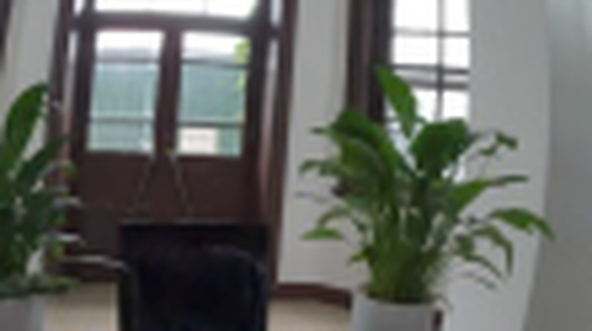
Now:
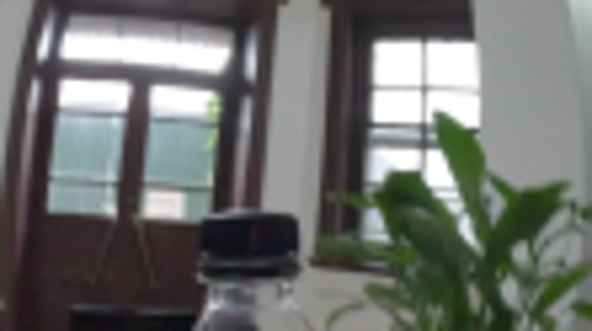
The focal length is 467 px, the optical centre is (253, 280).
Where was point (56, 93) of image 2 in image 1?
[92, 43]
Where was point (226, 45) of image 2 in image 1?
out of view
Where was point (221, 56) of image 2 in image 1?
[248, 2]
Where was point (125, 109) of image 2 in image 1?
[158, 55]
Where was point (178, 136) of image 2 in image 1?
[209, 77]
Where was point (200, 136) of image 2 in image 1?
[230, 77]
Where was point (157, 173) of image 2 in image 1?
[190, 112]
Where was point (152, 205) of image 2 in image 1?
[185, 141]
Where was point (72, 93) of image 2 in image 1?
[107, 42]
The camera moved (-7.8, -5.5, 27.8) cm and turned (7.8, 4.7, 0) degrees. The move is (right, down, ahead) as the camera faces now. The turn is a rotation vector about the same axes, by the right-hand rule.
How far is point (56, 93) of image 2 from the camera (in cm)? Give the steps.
Match in image 1: (92, 43)
Lens distortion: too large to triangulate
Depth by eye ≈ 319.1 cm
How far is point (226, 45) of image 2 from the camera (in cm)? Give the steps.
Match in image 1: out of view, so can't triangulate
Depth by eye ≈ 350.9 cm
